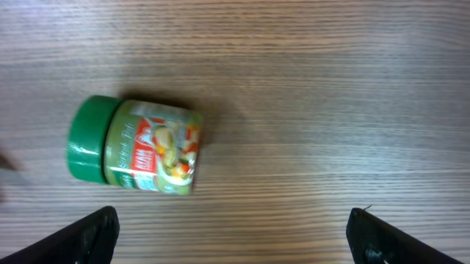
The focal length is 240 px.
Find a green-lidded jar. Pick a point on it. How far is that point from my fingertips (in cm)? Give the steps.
Where the fingertips would meet: pixel (232, 218), depth ≈ 9.5 cm
Green-lidded jar: pixel (133, 144), depth ≈ 16.0 cm
Forward = object depth - fingertip depth = 16.0 - 9.5 = 6.5 cm
Right of the fingertips ≈ -6.7 cm
Down from the fingertips ≈ -2.6 cm
Distance = √(forward² + right² + down²) = √(6.5² + (-6.7)² + (-2.6)²) = 9.7 cm
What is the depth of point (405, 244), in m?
0.065
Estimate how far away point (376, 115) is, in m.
0.215
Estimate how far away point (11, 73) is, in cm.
19.3
